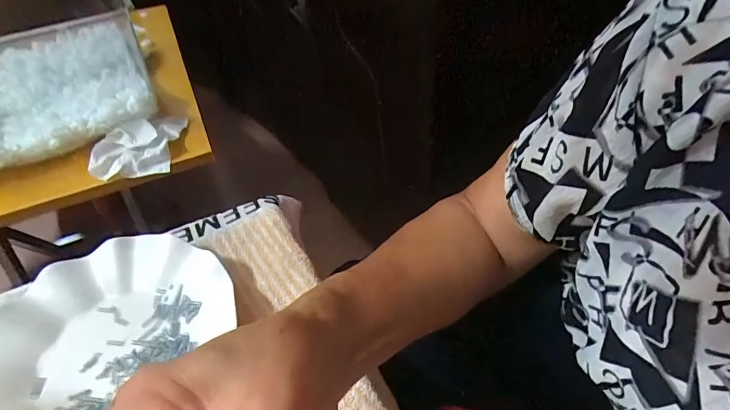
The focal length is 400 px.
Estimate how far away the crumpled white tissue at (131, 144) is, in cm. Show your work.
Edges: (89, 173), (187, 119)
True span: about 13.2 cm
Span in the image = sqrt((187 - 89)^2 + (173 - 119)^2) = 112 px
Depth = focal length * true span / span in the image = 400 * 13.2 / 112 = 47.1 cm
